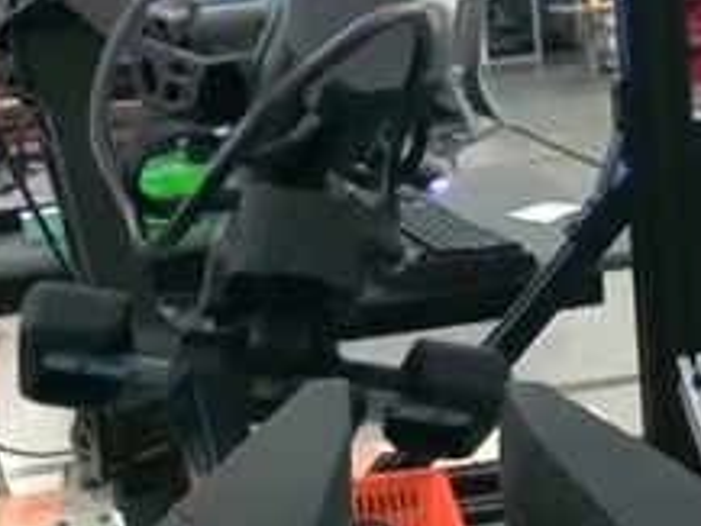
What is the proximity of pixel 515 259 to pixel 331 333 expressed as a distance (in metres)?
0.673

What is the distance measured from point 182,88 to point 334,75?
0.331 ft

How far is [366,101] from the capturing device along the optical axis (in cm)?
37.2

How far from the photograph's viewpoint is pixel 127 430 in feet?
2.192

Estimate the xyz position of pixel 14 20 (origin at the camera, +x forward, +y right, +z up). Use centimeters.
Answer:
(61.3, -19.9, 14.4)

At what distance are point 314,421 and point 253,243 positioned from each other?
262mm

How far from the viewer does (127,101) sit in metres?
0.480

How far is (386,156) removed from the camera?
0.390m

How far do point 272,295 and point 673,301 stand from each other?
0.403 m

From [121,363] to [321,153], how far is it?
0.108 meters

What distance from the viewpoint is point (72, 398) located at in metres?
0.396

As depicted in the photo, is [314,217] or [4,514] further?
[4,514]

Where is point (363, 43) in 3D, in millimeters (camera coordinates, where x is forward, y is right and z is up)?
(374, 4, 79)

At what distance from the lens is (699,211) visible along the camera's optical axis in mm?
688

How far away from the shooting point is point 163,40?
47.2 centimetres

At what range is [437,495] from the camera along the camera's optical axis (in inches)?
26.45

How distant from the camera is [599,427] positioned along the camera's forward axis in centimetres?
9.3

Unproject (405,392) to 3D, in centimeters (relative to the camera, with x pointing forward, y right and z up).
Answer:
(40.6, 2.1, -5.0)

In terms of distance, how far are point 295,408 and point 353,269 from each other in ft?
0.863
